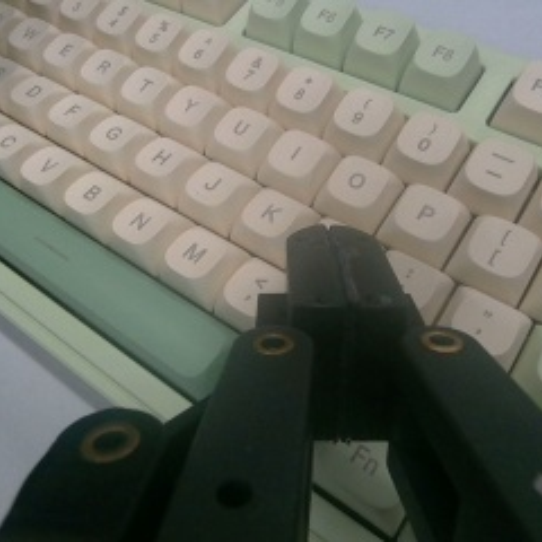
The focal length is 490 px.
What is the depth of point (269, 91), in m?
0.142
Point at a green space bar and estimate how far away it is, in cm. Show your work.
Position in the image: (147, 321)
Edges: (54, 296), (92, 240)
Size in pixels = sqrt((92 - 54)^2 + (296 - 240)^2) = 68 px
True size: about 1.7 cm
Depth = focal length * true size / size in pixels = 490 * 1.7 / 68 = 12.2 cm
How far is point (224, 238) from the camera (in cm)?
13.0
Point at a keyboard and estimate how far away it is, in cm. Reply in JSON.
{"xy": [98, 152], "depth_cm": 14.2}
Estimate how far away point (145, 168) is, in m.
0.135
